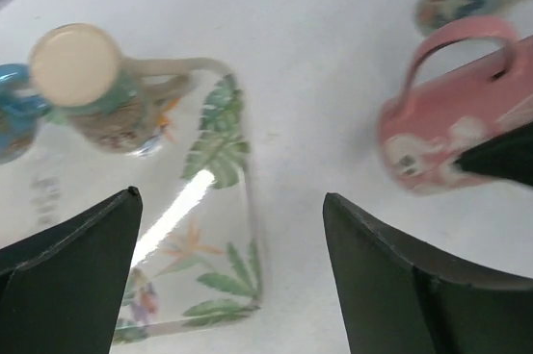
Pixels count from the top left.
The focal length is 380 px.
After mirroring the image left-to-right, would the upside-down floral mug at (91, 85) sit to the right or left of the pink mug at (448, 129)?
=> right
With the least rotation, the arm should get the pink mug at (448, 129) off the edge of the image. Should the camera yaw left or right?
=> left
